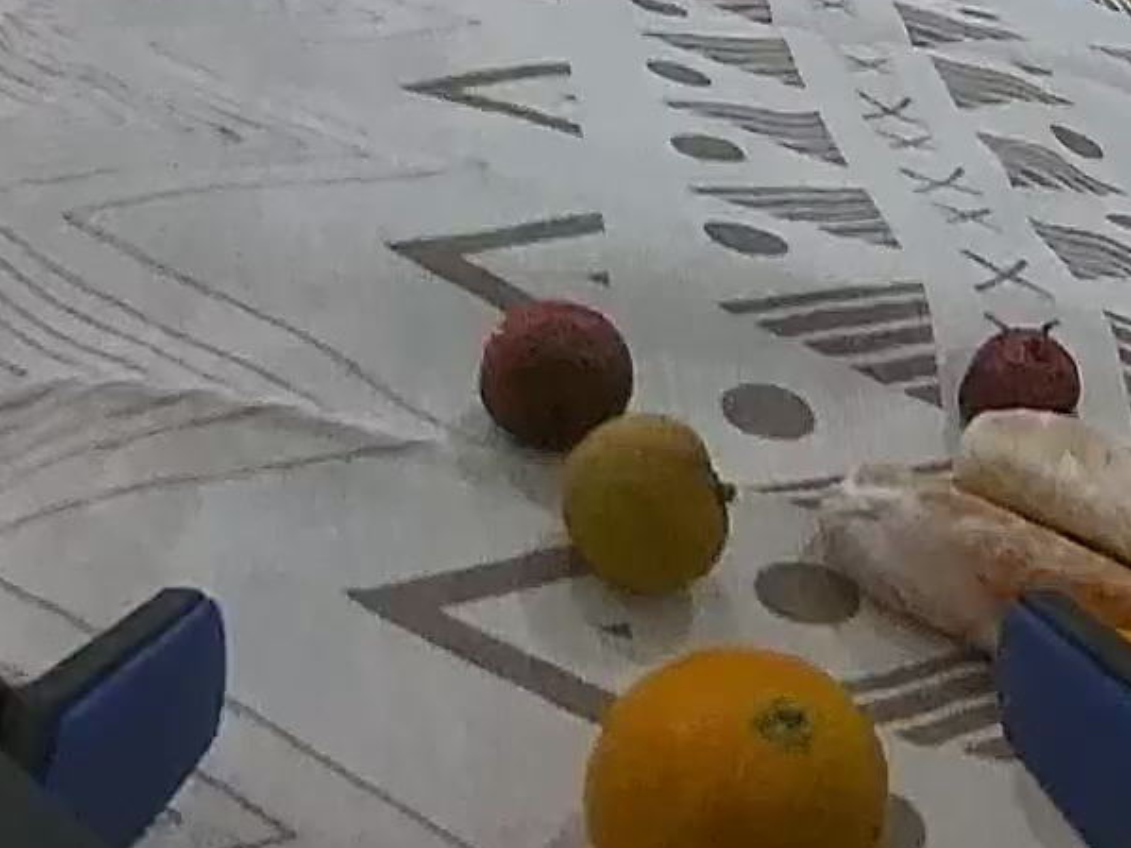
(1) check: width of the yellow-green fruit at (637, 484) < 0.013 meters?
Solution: no
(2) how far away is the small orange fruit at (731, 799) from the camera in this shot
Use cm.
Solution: 15.8 centimeters
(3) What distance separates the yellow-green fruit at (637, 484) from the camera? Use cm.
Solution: 21.6 centimeters
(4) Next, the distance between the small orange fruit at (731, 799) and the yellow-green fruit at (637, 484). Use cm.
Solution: 6.6 centimeters
